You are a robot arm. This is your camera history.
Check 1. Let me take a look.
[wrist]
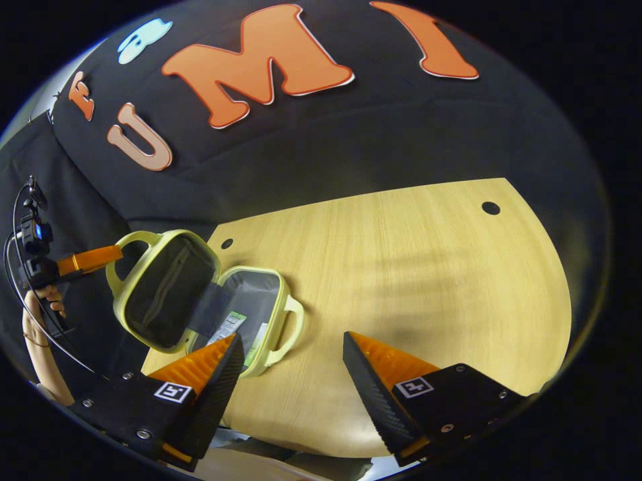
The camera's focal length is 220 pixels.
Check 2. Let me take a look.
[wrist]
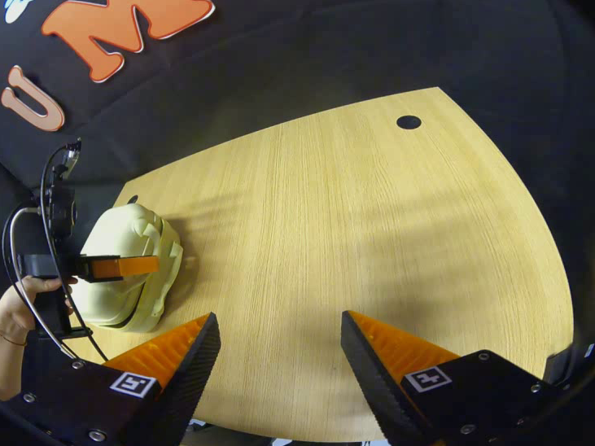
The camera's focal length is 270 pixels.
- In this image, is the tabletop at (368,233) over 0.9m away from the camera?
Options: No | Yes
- No
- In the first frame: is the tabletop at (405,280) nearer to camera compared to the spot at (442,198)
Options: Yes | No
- Yes
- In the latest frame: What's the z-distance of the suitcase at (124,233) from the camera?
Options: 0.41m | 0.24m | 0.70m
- 0.41m
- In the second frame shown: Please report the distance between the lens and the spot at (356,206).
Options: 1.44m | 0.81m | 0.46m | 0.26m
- 0.46m
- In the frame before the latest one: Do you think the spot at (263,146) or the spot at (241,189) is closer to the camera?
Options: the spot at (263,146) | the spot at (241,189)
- the spot at (263,146)
